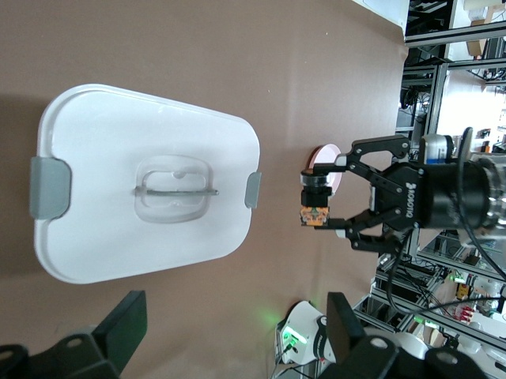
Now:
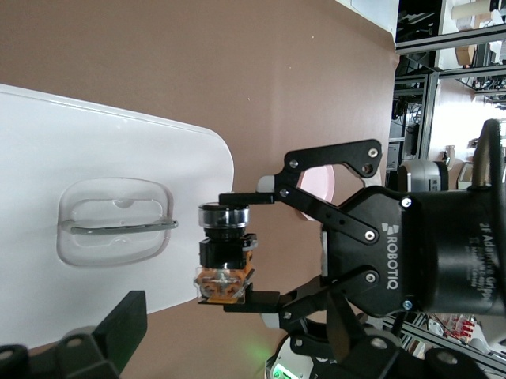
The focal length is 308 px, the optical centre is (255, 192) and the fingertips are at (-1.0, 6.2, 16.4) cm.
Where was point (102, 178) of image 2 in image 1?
[164, 155]
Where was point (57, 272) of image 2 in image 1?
[134, 224]
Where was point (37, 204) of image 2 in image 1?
[122, 172]
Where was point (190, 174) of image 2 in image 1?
[227, 154]
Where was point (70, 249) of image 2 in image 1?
[142, 207]
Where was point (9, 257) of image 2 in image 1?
[104, 211]
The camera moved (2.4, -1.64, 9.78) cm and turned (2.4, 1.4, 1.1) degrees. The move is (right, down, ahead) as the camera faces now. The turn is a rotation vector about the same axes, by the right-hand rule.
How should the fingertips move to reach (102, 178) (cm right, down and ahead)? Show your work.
In image 1: (164, 155)
Lens distortion: small
With the camera's turn undone = (164, 155) rotated by (-2.4, -1.4, -1.1) degrees = (156, 170)
Parallax in x = 156 - 102 = 54 px
Pixels from centre = 156 - 255 = -99 px
Depth = (focal length * move right - pixels from centre * move ahead) / parallax = (308 * 2.4 - (-99) * 9.78) / 54 = (739.2 - (-968.22)) / 54 = 1707.42 / 54 = 31.6 cm
Right of the camera: about -15.8 cm
Down from the camera: about -1.6 cm
From the fingertips = (right, down, depth) - fingertips = (-15.8, -1.6, 31.6) - (-1.0, 6.2, 16.4) = (-14.8, -7.8, 15.2) cm
If I closed now, would that point be between the fingertips? no
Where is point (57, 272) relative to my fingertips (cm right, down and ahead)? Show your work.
In image 1: (134, 224)
Lens distortion: small
With the camera's turn undone = (134, 224) rotated by (-2.4, -1.4, -1.1) degrees = (125, 240)
Parallax in x = 125 - 57 = 68 px
Pixels from centre = 125 - 255 = -130 px
Depth = (focal length * move right - pixels from centre * move ahead) / parallax = (308 * 2.4 - (-130) * 9.78) / 68 = (739.2 - (-1271.4)) / 68 = 2010.6 / 68 = 29.6 cm
Right of the camera: about -19.3 cm
Down from the camera: about 7.7 cm
From the fingertips = (right, down, depth) - fingertips = (-19.3, 7.7, 29.6) - (-1.0, 6.2, 16.4) = (-18.3, 1.5, 13.2) cm
If I closed now, would that point be between the fingertips? no
